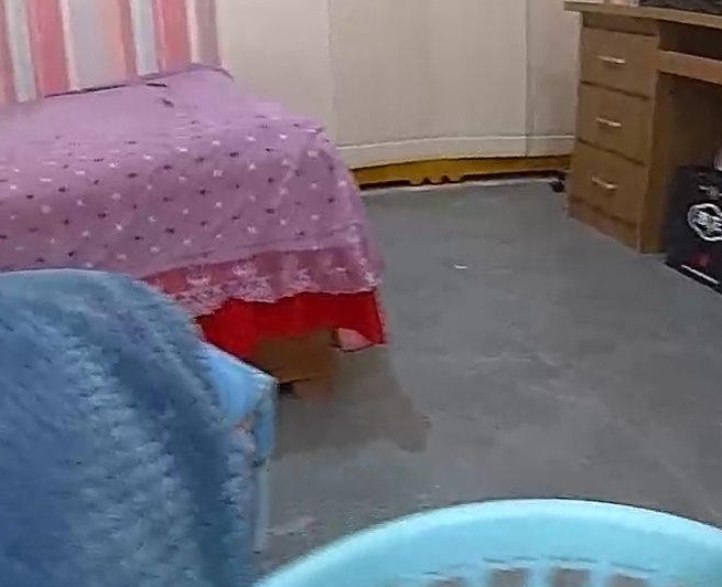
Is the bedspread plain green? No, the bedspread is pinkish purple with a small dotted pattern.
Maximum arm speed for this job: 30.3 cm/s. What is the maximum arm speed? 30.3 cm/s
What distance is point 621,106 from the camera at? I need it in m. In this image, the depth of point 621,106 is roughly 1.88 m.
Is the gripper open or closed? Can't tell, no gripper is visible.
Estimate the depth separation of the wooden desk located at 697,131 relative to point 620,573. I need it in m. Measured from the camera, the wooden desk located at 697,131 sits behind point 620,573 by 1.56 m.
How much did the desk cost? Can't tell from the photo.
